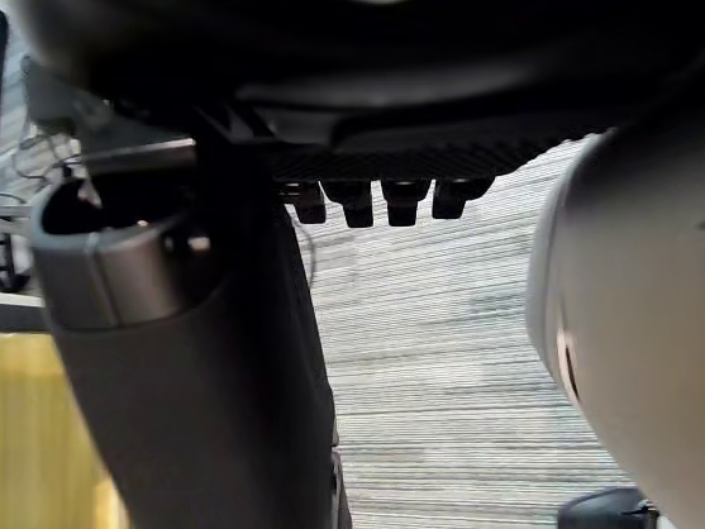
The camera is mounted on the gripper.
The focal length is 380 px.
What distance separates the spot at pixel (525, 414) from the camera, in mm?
530 millimetres.

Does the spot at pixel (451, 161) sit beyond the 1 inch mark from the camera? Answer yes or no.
Yes.

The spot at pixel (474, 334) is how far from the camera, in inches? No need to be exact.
23 inches.

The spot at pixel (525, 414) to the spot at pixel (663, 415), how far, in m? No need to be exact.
0.54 metres.

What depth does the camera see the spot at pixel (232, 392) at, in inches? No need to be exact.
2 inches.

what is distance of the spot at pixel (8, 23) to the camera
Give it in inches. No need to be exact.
48 inches.

